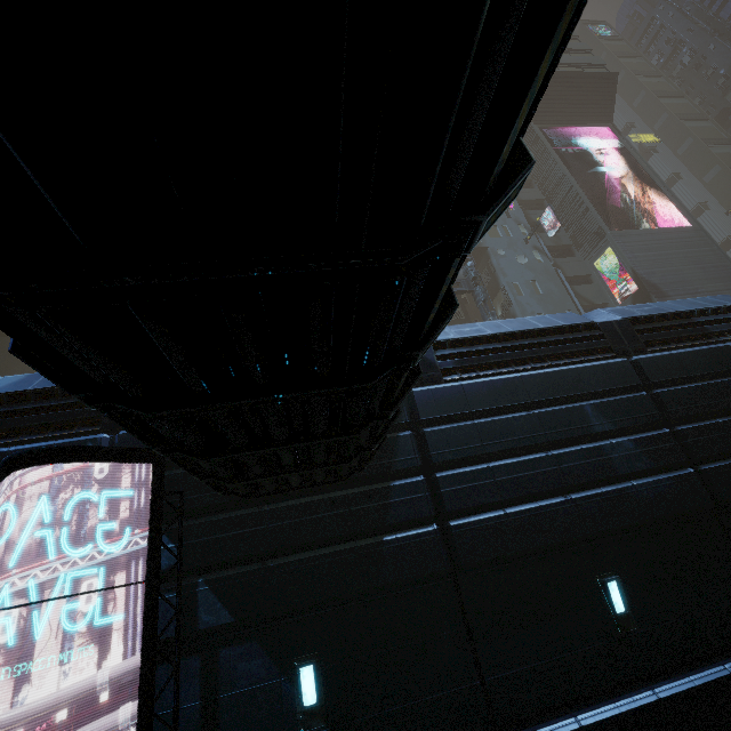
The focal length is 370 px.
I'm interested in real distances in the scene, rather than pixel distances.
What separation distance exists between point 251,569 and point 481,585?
413cm

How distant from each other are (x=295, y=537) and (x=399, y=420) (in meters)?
3.02

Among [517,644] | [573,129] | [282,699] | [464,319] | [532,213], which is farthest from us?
[573,129]

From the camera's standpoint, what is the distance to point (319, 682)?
19.1ft

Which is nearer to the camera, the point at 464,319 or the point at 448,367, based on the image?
the point at 448,367

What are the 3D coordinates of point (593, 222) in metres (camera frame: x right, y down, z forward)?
(18.79, -11.82, 30.14)

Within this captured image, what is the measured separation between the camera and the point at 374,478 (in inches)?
286

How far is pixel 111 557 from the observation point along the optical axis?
612 cm

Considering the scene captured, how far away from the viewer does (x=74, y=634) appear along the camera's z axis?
5613 mm

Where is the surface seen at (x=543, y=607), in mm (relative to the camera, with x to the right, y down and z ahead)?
(3231, 4394, 6648)

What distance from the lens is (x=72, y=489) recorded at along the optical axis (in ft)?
21.6

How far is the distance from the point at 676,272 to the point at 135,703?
3706cm

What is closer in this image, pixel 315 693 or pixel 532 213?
pixel 315 693

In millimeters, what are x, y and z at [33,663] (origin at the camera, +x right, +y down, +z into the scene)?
(-4915, 4407, 5414)

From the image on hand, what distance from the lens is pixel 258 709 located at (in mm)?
5590

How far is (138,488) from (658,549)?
1015 centimetres

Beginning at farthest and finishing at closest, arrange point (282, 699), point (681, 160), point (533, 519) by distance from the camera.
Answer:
point (681, 160) → point (533, 519) → point (282, 699)

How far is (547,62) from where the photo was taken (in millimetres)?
1394

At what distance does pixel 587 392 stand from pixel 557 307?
20.7m

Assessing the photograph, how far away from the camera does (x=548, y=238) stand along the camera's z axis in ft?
107

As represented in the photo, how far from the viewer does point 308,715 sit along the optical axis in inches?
221

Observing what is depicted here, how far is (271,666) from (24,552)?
4.52 meters

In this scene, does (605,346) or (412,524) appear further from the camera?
(605,346)
